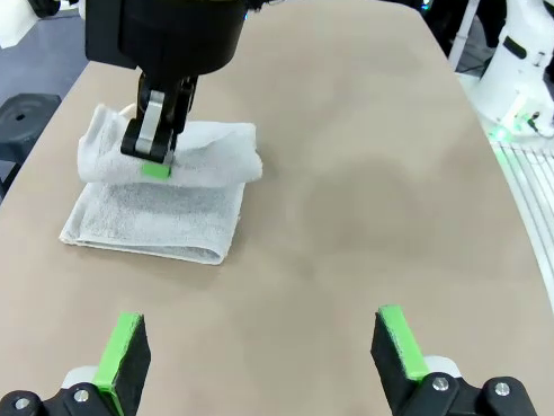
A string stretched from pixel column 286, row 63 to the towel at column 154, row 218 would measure 33.4 centimetres.
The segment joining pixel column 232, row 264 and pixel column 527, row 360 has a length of 29.7 centimetres.
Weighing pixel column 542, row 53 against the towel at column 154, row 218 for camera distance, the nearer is the towel at column 154, row 218.
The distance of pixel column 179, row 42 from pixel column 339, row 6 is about 67.1 centimetres.
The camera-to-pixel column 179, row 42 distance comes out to 20.1 centimetres.
